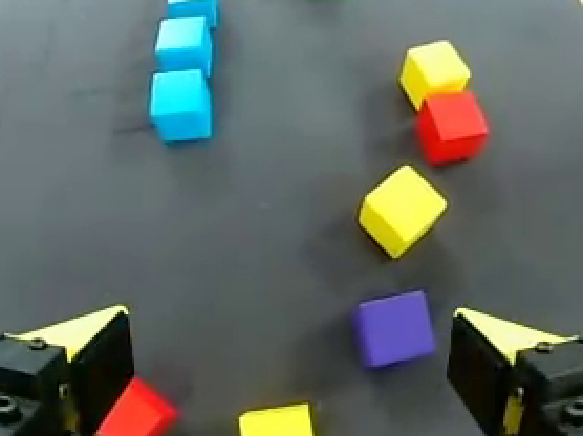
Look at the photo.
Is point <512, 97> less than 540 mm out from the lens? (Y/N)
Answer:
Y
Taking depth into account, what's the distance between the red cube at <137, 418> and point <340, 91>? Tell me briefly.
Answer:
The distance from the red cube at <137, 418> to point <340, 91> is 220 mm.
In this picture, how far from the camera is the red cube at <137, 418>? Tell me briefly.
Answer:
The red cube at <137, 418> has a depth from the camera of 176 mm.
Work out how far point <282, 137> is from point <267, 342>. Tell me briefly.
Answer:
Straight-line distance, point <282, 137> to point <267, 342>: 119 mm.
